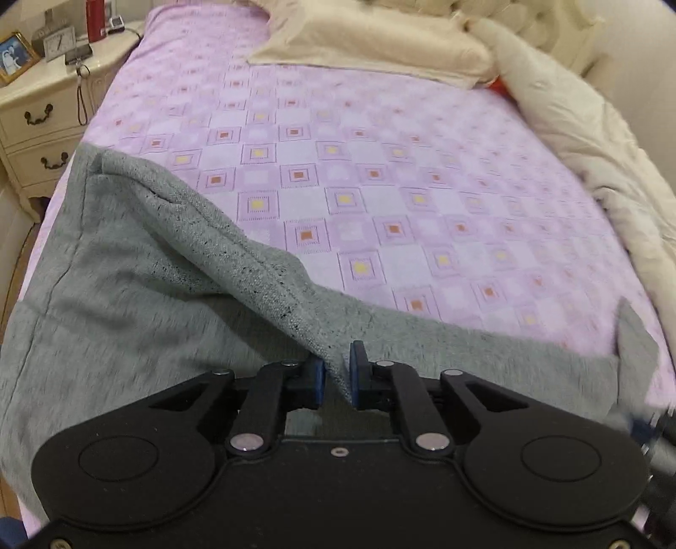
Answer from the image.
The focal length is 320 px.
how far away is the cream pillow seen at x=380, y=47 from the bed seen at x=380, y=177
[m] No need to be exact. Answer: 0.42
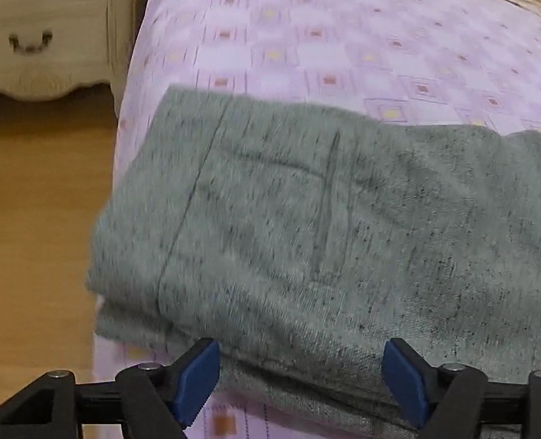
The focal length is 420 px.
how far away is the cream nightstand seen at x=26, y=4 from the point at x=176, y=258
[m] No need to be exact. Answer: 0.87
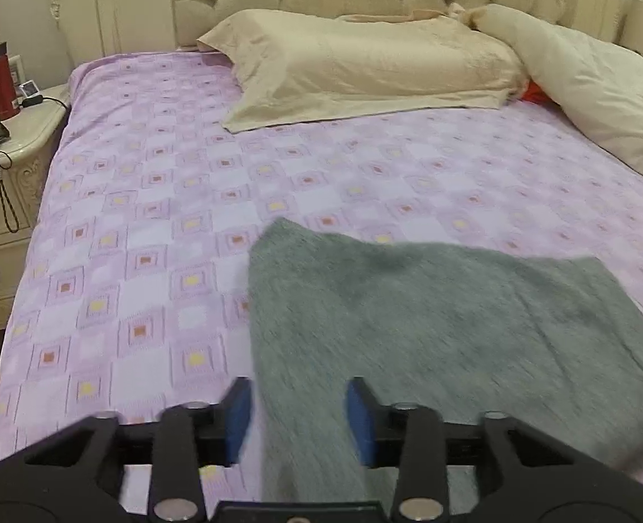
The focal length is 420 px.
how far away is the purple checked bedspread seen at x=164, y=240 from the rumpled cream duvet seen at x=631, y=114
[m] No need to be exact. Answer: 0.77
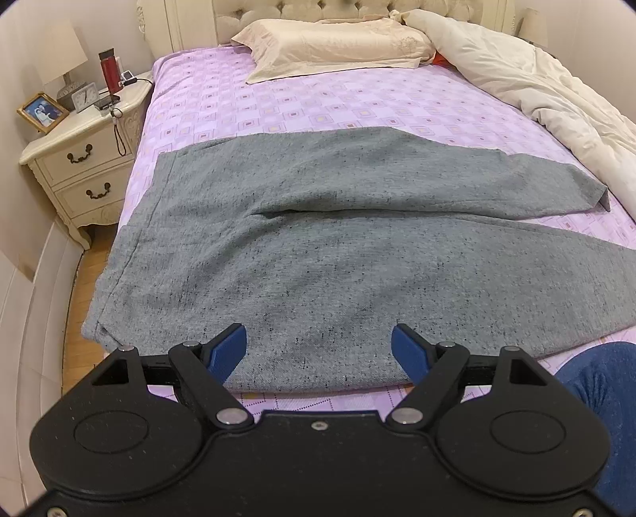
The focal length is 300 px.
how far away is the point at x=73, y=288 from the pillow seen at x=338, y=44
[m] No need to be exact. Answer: 1.31
